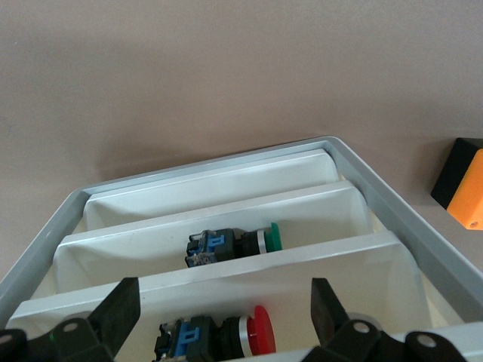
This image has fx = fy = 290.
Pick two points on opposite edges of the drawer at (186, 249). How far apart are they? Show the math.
Actual size ≈ 29.7 cm
Opposite edges: (26, 250), (455, 249)
Size in the image = √((455 − 26)² + (250 − 249)²) = 429 px
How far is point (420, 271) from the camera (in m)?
0.172
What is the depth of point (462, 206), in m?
0.307
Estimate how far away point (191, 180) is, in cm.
30.1
